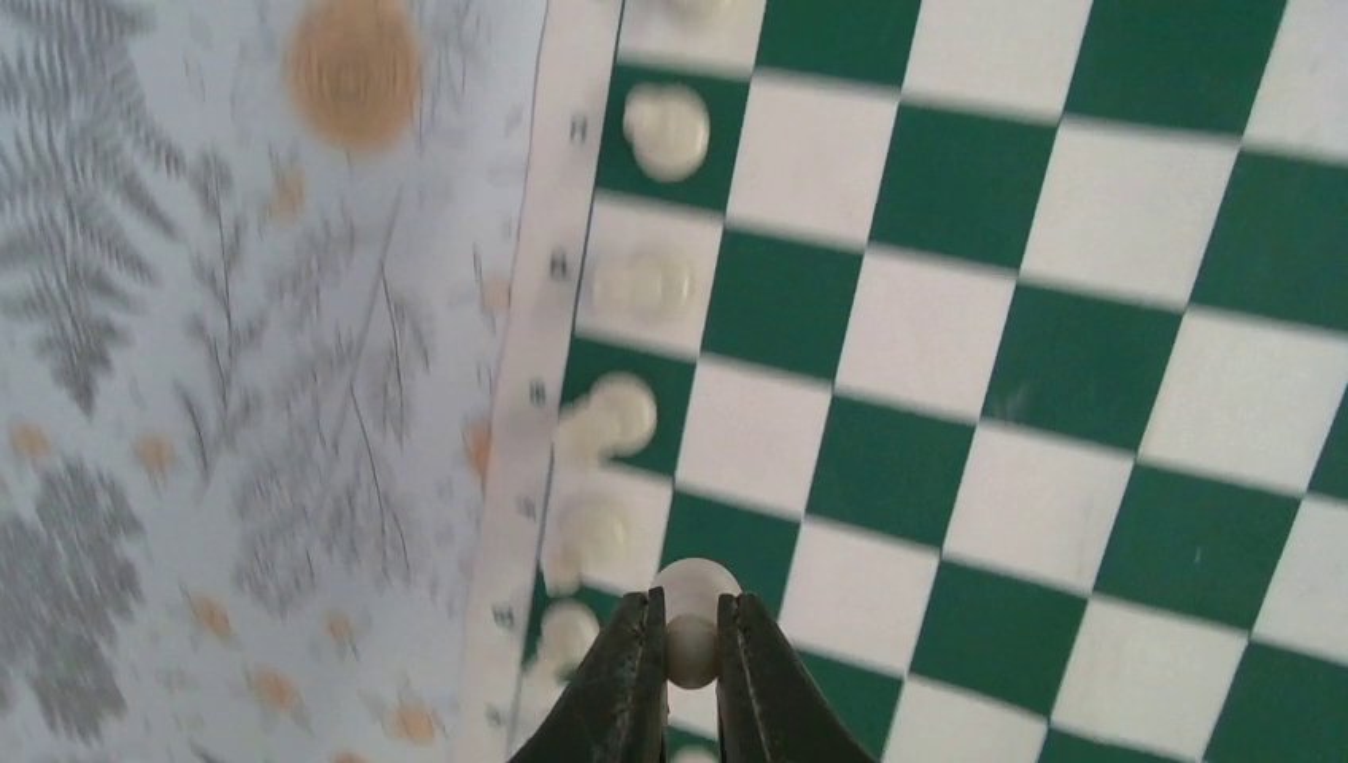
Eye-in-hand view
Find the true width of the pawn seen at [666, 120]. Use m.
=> About 0.022 metres.
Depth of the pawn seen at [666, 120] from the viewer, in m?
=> About 0.180 metres.
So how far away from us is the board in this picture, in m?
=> About 0.172 metres.
